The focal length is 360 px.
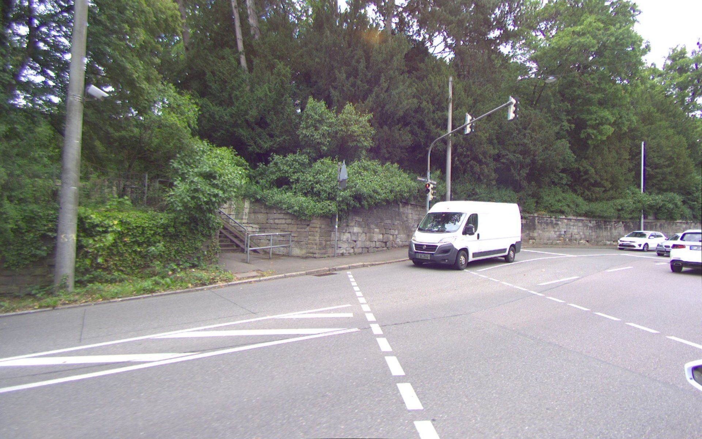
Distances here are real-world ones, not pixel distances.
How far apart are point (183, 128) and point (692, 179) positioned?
46.0 metres

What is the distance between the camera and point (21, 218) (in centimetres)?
821

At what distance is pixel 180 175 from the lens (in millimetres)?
11511

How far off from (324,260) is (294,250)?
1.79 m

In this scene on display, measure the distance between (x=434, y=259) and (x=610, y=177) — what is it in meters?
27.2

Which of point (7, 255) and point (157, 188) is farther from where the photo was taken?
point (157, 188)

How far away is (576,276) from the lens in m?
11.0

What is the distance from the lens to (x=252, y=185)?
15243mm

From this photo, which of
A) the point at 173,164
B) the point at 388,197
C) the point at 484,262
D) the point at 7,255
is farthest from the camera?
the point at 388,197

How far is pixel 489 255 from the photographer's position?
1634 cm

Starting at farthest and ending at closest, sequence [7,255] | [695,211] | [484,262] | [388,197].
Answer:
[695,211], [388,197], [484,262], [7,255]

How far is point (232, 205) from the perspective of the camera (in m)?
15.9

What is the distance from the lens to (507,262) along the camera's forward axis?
46.2 ft

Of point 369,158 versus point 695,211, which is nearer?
point 369,158

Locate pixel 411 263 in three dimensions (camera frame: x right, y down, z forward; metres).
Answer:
(2.12, 1.47, 13.24)

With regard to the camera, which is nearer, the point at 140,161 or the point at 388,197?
the point at 140,161

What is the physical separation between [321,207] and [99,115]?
779cm

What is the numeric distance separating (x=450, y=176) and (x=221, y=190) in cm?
1753

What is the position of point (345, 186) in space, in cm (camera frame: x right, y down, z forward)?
(-35, -140, 1478)

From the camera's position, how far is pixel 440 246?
512 inches

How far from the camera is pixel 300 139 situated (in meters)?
16.1

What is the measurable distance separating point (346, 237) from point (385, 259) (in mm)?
1912

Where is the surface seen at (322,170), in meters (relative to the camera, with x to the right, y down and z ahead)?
(-1.29, -2.06, 14.99)
